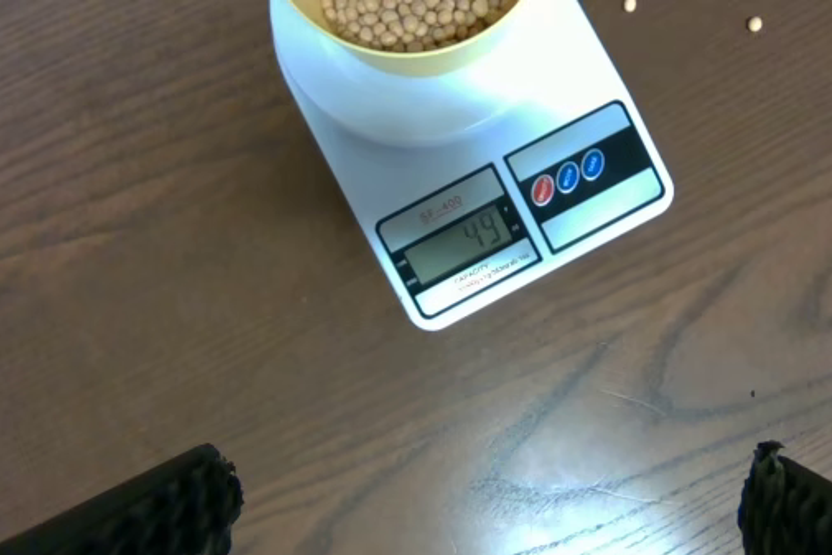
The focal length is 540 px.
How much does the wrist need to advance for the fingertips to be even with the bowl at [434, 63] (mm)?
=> 175 millimetres ahead.
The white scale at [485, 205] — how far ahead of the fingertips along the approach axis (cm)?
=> I'd say 19.2 centimetres.
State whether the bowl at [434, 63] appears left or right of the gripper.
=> Left for the bowl at [434, 63].
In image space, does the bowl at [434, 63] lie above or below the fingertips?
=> In the photo, the bowl at [434, 63] is above the fingertips.
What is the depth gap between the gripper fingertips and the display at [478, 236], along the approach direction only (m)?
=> Around 0.185 metres to go.
